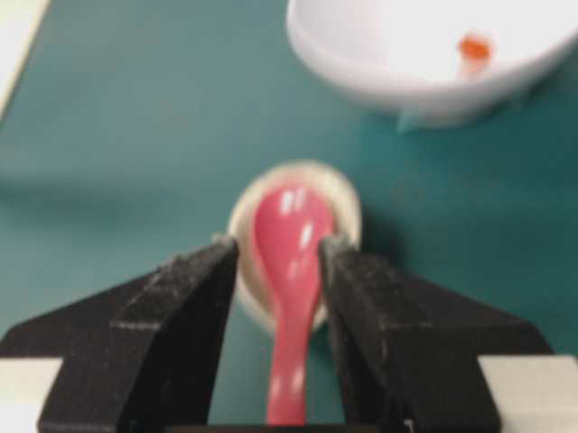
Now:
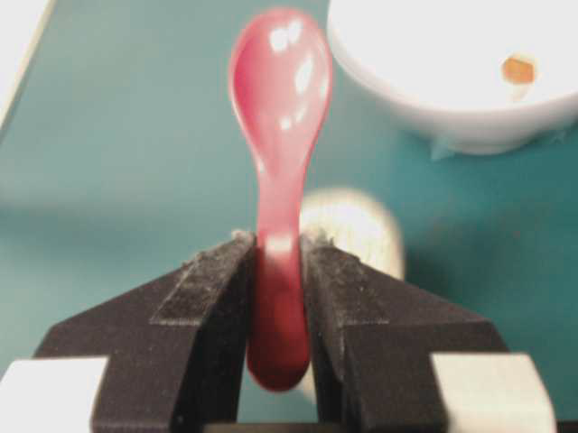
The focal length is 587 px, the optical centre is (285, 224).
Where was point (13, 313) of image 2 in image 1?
[27, 273]
